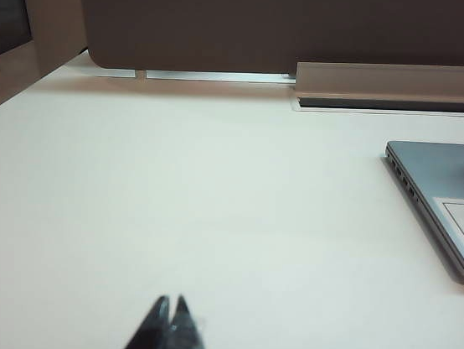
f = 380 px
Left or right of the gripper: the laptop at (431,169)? Right, judging by the image.
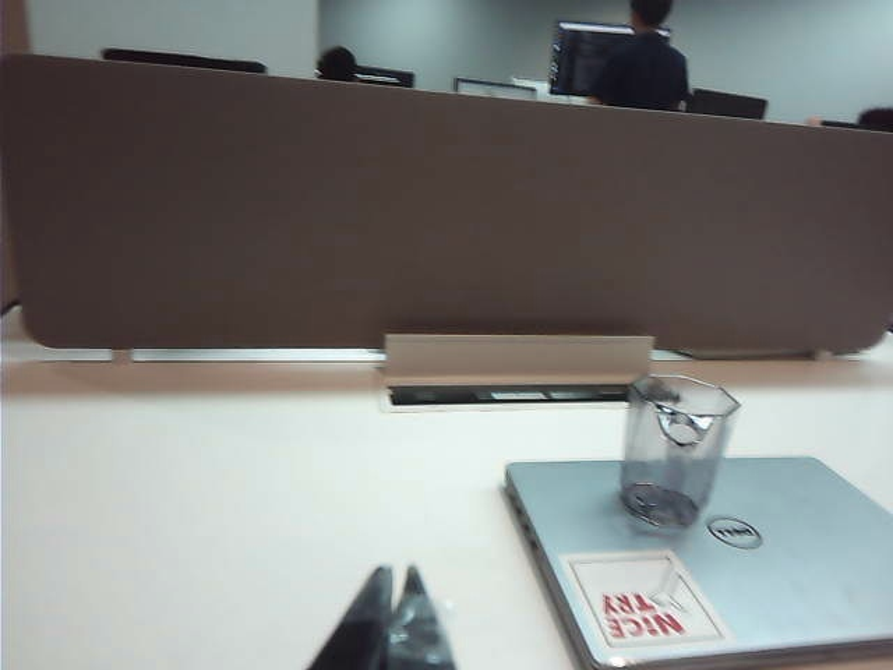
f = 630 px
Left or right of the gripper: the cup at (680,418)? Right, judging by the image.
